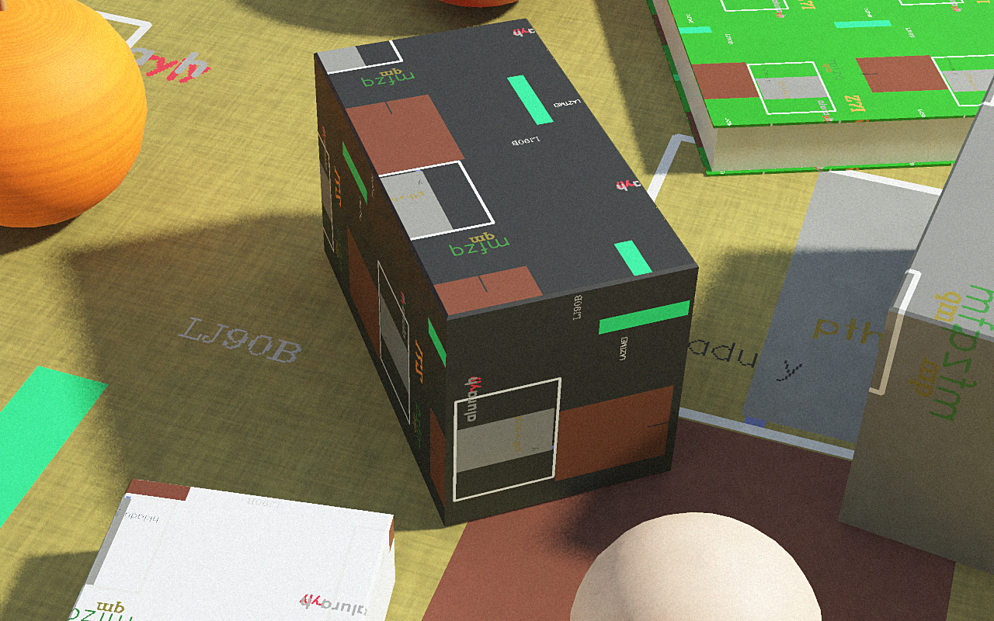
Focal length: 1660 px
Q1. how far away is the box at 501,268 from the camera in this shot
No need to be exact.
A1. ~40 centimeters

Q2. In this picture, how far from the camera is the surface at 585,99? No need to be exact.
A2. ~58 centimeters

Q3. Depth ordering question: the surface at 592,333 in front of the surface at 932,49 relative to the camera? Write 1 for yes and 0 for no.
A3. 1

Q4. The surface at 875,421 or the surface at 141,57, which one's closer?
A4. the surface at 875,421

Q5. Checking: how far is the surface at 85,549 from my camera right now? No need to be exact.
A5. ~42 centimeters

Q6. Measure the straight-line distance from the box at 501,268 to the surface at 85,549. No need to be exact.
A6. ~13 centimeters

Q7. Please give distance of the surface at 592,333 from the surface at 585,99. No need to be exact.
A7. ~20 centimeters

